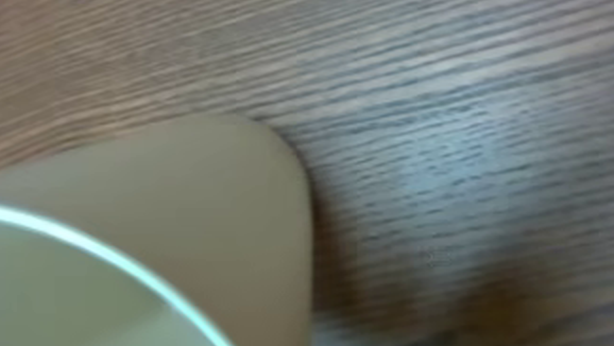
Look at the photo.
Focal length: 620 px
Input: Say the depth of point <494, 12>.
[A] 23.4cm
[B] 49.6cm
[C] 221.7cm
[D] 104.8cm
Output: A
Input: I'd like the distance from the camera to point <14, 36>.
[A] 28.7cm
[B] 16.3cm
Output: A
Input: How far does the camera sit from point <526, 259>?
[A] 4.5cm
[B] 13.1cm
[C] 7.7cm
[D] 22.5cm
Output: D
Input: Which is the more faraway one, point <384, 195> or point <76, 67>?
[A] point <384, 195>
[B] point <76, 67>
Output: B
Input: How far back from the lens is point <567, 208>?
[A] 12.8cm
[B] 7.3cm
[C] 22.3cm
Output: C
